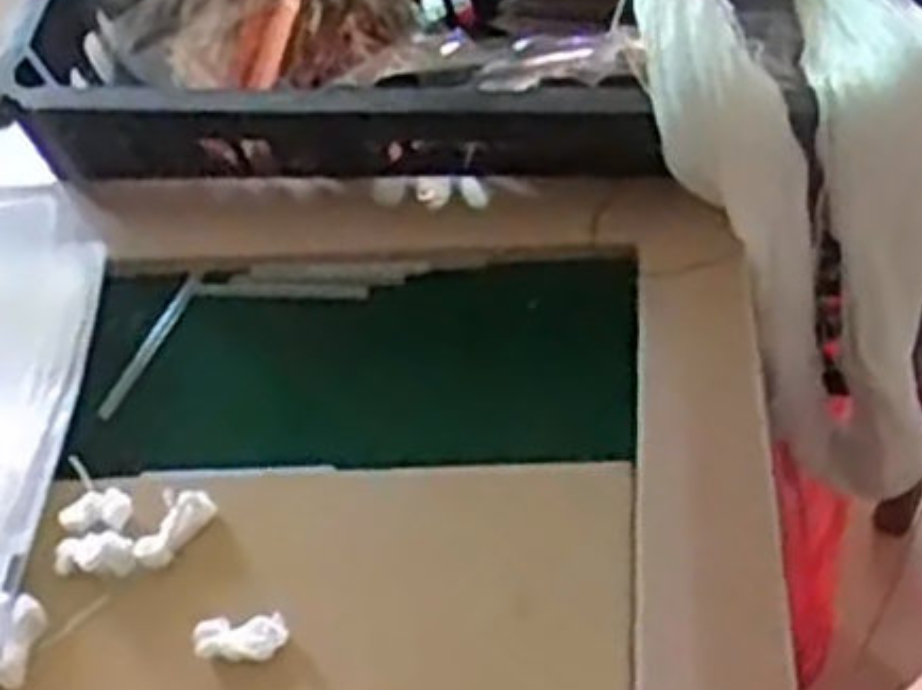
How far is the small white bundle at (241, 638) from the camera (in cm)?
50.7
